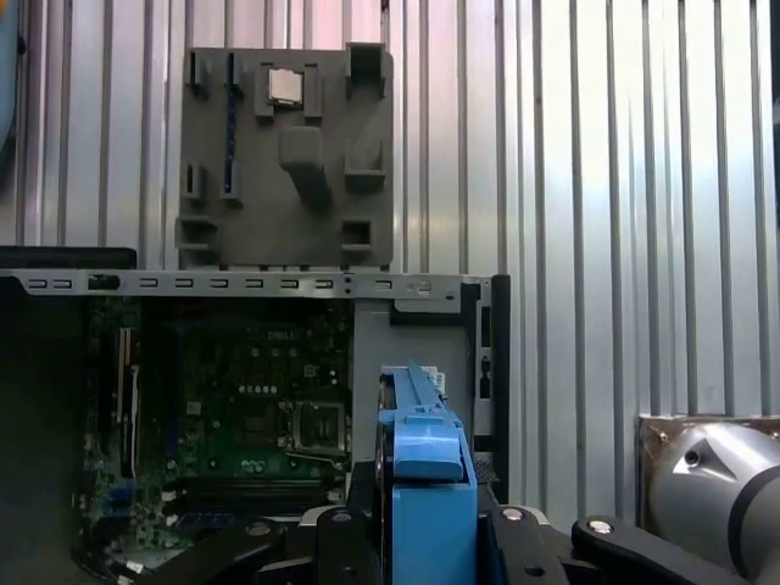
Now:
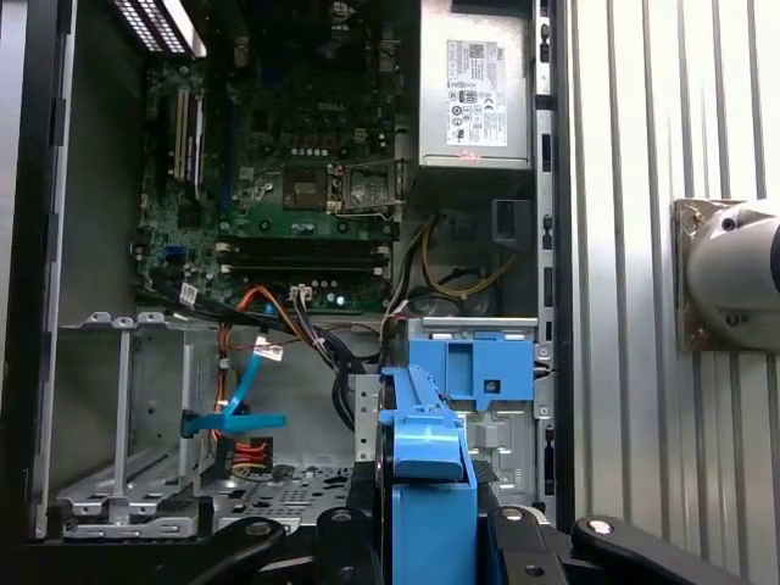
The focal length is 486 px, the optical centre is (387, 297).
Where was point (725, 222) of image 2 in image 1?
[689, 454]
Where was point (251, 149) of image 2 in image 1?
[198, 382]
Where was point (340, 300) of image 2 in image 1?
hidden
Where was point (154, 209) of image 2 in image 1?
[98, 448]
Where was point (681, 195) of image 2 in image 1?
[647, 412]
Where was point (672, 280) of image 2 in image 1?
[634, 499]
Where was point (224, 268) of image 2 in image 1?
[170, 519]
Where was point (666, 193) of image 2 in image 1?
[631, 406]
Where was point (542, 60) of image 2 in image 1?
[483, 395]
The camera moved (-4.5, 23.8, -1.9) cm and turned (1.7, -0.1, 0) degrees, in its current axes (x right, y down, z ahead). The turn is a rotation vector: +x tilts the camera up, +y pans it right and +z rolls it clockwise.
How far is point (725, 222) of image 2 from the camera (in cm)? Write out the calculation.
In image 1: (689, 454)
Lens distortion: small
Without the rotation = (689, 454) rotated by (-1.7, 0.1, 0) degrees = (693, 470)
Parallax in y = 470 - 222 = 248 px
Pixels from centre = 470 - 297 = 173 px
Depth = (focal length * move down - pixels from centre * move ahead) / parallax = (486 * 23.8 - 173 * (-1.9)) / 248 = (11566.8 - (-328.7)) / 248 = 11895.5 / 248 = 48.0 cm
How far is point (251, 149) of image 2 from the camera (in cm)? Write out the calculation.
In image 1: (198, 382)
Lens distortion: small
Without the rotation = (198, 382) rotated by (-1.7, 0.1, 0) degrees = (198, 397)
Parallax in y = 397 - 149 = 248 px
Pixels from centre = 397 - 297 = 100 px
Depth = (focal length * move down - pixels from centre * move ahead) / parallax = (486 * 23.8 - 100 * (-1.9)) / 248 = (11566.8 - (-190)) / 248 = 11756.8 / 248 = 47.4 cm
